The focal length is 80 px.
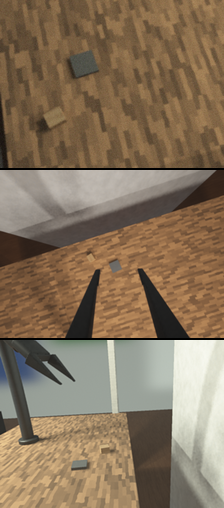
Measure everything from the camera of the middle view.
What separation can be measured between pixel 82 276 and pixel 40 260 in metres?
0.241

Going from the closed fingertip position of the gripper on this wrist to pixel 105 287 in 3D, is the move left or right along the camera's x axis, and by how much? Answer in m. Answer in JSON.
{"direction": "left", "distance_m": 0.045}

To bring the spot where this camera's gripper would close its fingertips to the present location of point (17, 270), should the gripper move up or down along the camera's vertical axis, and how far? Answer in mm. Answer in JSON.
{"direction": "down", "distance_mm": 62}

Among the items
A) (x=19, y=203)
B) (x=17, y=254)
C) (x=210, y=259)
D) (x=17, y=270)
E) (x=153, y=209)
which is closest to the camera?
(x=210, y=259)

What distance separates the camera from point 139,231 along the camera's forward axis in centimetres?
43.0

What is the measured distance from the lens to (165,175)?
0.610m

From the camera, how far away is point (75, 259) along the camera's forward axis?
1.407ft

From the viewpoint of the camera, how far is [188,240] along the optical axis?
1.359 feet

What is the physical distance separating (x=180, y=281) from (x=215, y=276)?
0.536 feet

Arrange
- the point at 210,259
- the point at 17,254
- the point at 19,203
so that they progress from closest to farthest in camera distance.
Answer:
the point at 210,259 → the point at 19,203 → the point at 17,254

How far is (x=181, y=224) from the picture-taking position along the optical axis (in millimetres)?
425

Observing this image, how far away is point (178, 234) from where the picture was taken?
0.420m

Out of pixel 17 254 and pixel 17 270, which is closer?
pixel 17 270

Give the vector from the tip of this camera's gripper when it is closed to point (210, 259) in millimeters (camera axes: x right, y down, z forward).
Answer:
(458, 1, 255)

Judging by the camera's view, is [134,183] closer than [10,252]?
Yes

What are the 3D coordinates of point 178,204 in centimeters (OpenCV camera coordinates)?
(89.5, -66.8, 112.6)

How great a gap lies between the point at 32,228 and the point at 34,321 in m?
0.698

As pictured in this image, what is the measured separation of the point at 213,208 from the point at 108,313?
0.745 m

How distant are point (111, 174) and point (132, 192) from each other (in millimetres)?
245

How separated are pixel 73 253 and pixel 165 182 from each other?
2.934ft

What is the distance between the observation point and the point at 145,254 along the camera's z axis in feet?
1.364

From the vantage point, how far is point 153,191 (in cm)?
73.7

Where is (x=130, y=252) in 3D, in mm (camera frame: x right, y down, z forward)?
(93, -10, 420)

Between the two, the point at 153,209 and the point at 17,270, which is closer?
the point at 17,270

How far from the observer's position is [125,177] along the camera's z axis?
20.75 inches

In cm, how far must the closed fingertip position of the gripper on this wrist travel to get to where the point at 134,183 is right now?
70.8

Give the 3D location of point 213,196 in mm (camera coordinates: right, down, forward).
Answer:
(1603, -905, 1320)
